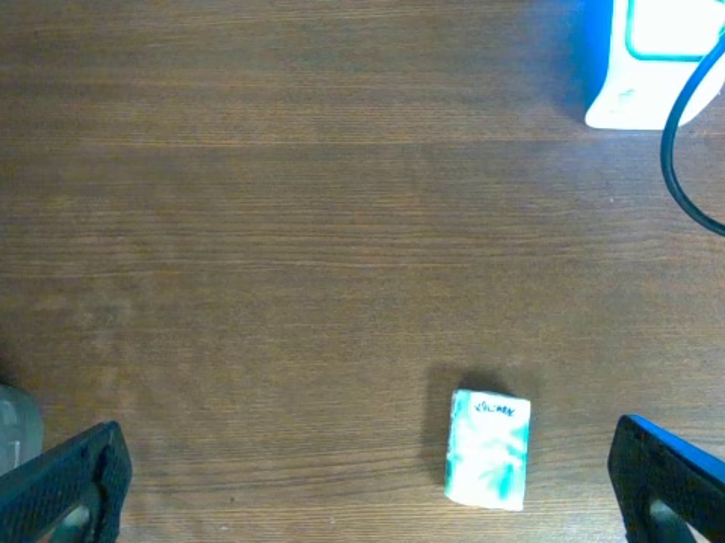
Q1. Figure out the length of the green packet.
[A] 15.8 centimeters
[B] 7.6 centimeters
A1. B

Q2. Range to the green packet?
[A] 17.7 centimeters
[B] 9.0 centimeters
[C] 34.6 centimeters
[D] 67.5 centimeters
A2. C

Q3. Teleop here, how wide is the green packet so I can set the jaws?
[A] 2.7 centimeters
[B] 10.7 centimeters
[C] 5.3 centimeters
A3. C

